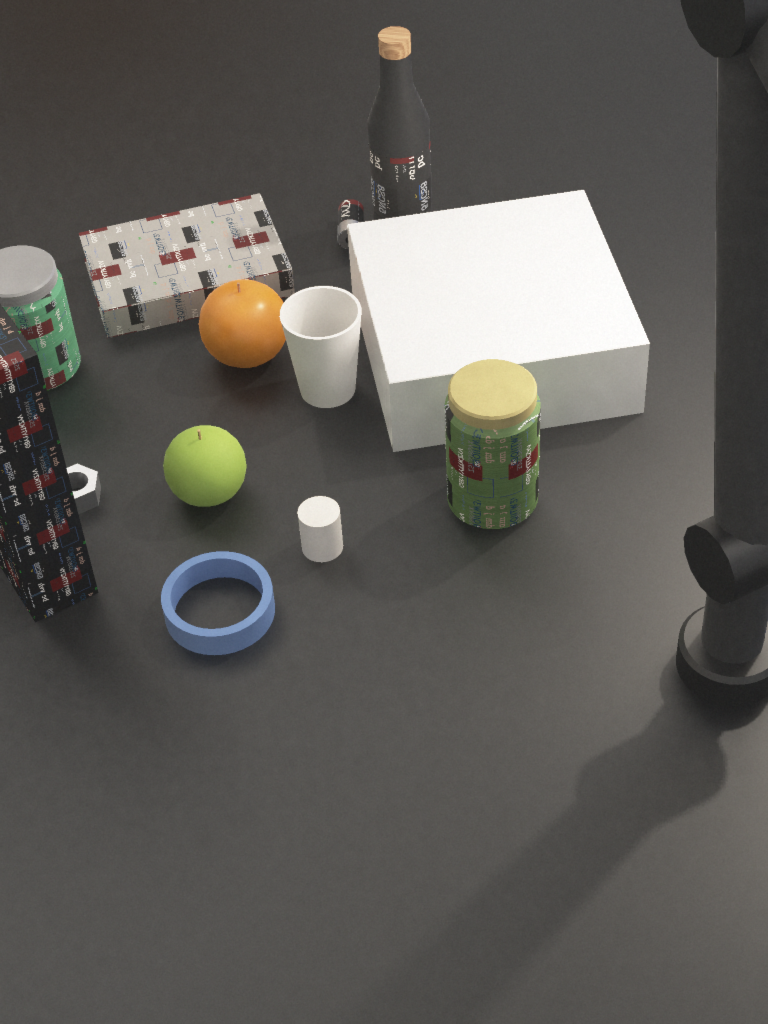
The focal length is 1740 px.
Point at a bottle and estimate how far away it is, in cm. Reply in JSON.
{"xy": [398, 134], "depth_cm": 165.4}
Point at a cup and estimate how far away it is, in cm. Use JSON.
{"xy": [327, 356], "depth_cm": 154.8}
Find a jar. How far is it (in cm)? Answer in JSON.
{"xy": [40, 310], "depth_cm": 156.8}
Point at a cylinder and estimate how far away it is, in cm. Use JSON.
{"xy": [320, 529], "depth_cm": 144.5}
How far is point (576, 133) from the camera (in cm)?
188.3
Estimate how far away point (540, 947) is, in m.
1.219
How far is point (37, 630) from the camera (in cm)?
143.8
